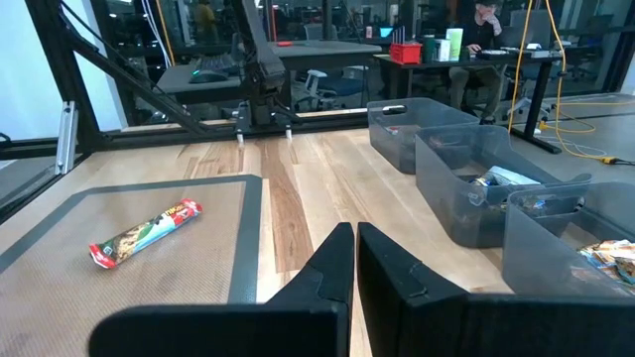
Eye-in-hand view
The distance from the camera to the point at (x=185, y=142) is 71.9 cm.
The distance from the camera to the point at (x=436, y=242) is 36.4 cm.
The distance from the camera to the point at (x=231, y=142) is 71.2 cm.
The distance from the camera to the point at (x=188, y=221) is 42.5 cm.
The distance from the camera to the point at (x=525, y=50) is 269.7 cm.
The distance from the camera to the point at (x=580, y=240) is 35.4 cm.
